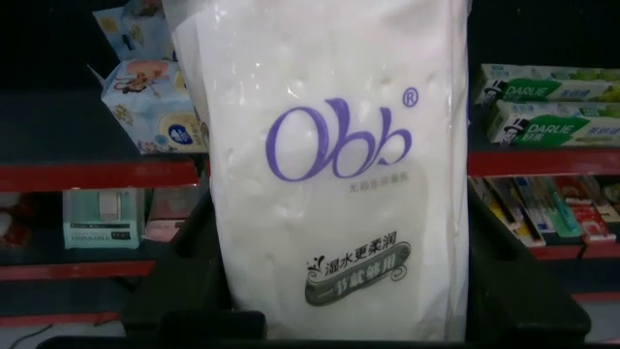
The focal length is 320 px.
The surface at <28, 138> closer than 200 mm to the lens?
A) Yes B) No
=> B
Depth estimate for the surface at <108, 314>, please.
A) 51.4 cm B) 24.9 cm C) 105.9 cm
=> C
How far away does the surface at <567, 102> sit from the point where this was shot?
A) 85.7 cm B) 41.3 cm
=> B
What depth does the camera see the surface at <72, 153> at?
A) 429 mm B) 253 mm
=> A
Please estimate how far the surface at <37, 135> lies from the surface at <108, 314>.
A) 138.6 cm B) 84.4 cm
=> B
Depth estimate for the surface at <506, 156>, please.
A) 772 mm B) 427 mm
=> B
